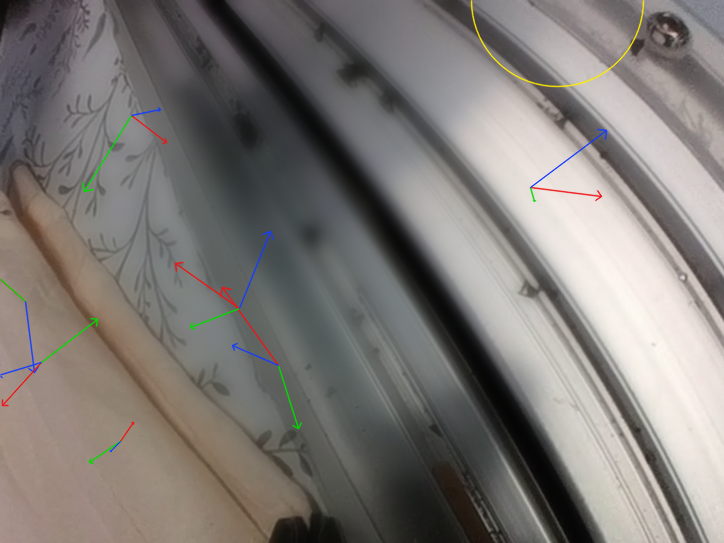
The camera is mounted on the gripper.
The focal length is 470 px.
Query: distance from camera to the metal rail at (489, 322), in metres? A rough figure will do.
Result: Roughly 0.09 m
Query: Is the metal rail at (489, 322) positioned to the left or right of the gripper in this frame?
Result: Right
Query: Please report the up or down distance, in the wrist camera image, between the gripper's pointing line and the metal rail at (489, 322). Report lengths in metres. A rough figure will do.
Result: Up: 0.05 m
